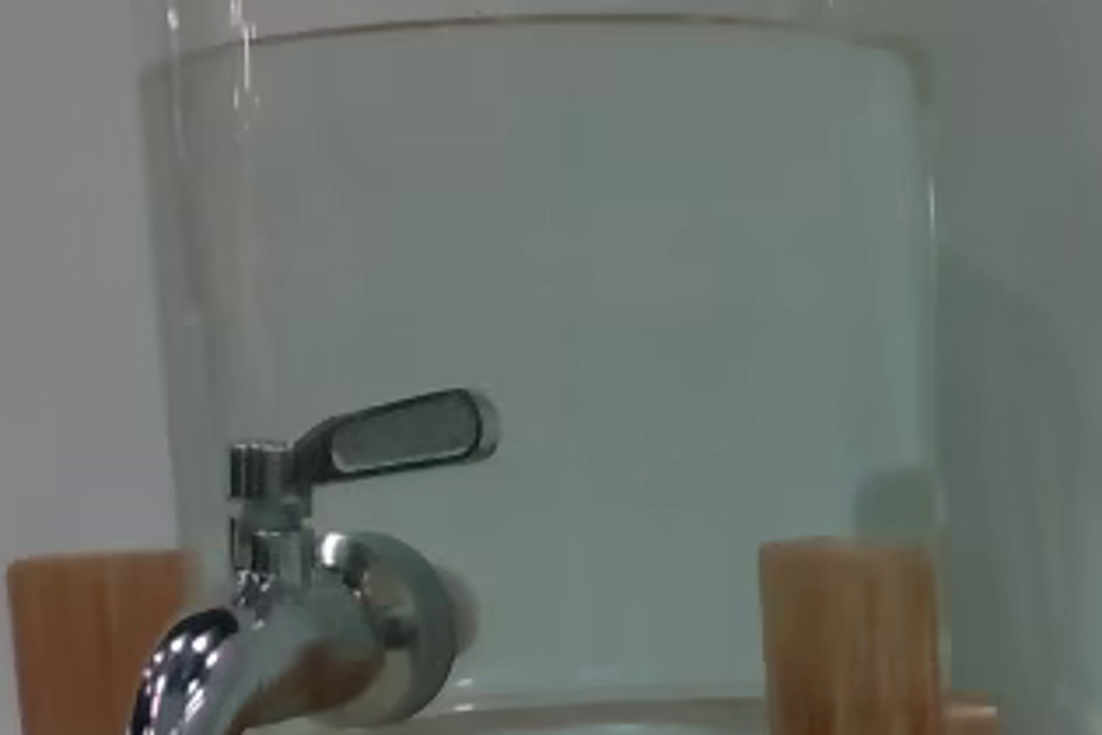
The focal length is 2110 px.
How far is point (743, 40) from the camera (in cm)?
37.4
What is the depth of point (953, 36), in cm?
51.3
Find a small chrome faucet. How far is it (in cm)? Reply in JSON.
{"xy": [337, 624], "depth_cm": 35.0}
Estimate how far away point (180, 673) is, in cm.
33.0
